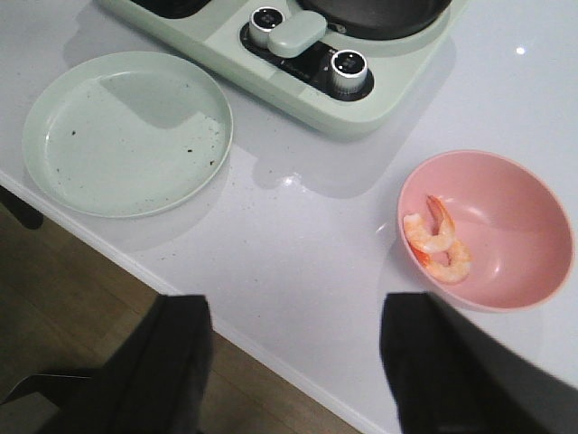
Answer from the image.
- Compare the depth of the spot at 193,139 and the spot at 409,316. Which is farther? Format: JSON
- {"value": "spot at 193,139"}
- Does the spot at 159,316 lie beyond 7 centimetres of the camera? Format: JSON
- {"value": true}
- Tell me how far into the scene the spot at 251,41 sits, measured from the camera. (in cm) Format: JSON
- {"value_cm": 40.7}
